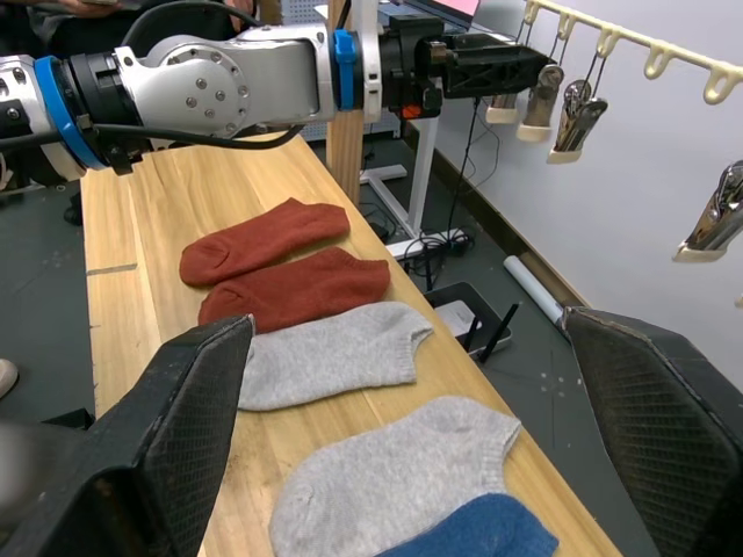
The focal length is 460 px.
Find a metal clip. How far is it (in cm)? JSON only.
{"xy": [542, 98], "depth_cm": 30.1}
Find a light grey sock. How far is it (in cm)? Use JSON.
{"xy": [377, 487], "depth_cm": 30.7}
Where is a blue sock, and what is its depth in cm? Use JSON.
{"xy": [493, 527], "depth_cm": 28.3}
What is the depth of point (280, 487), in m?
0.308
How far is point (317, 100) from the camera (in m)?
0.286
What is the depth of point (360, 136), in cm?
57.9
